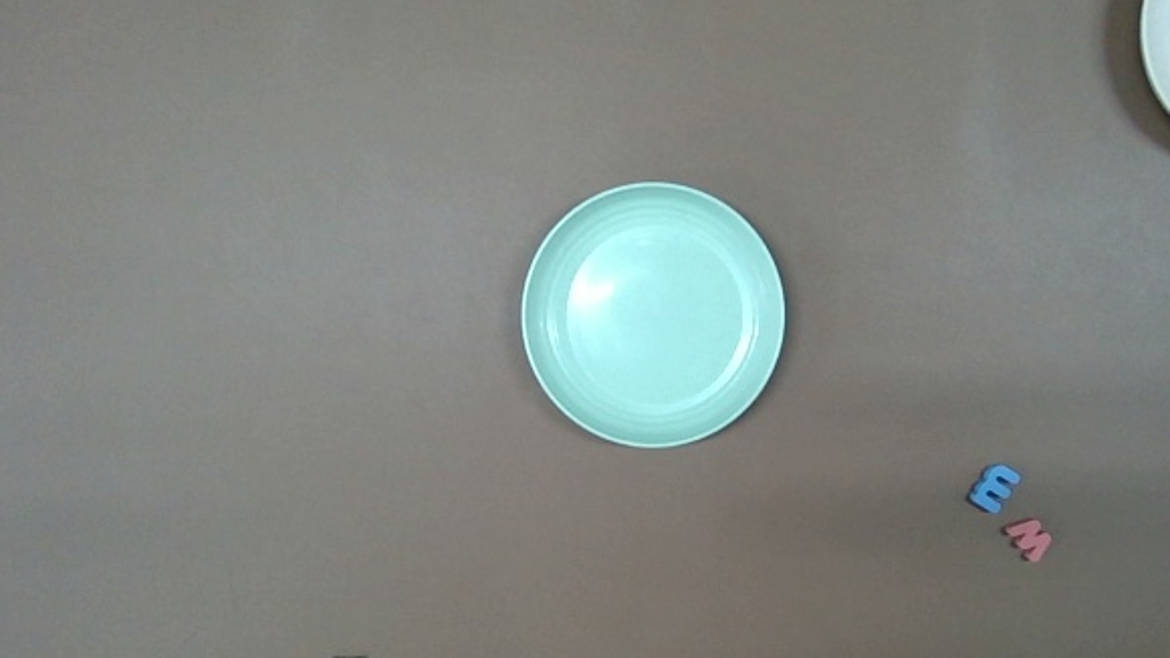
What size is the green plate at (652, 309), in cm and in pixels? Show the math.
Actual span ≈ 19.9 cm
Edges: (653, 184), (653, 447)
Span in pixels = 447 − 184 = 263 px
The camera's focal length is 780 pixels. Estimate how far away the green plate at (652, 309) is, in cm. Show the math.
Depth = focal length × actual span ÷ span in pixels = 780 × 19.9 ÷ 263 = 59.0 cm
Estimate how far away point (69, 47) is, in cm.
60.5
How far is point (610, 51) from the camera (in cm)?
59.7
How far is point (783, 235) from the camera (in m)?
0.609
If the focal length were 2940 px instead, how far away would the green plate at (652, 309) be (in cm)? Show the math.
Depth = focal length × actual span ÷ span in pixels = 2940 × 19.9 ÷ 263 = 222.5 cm
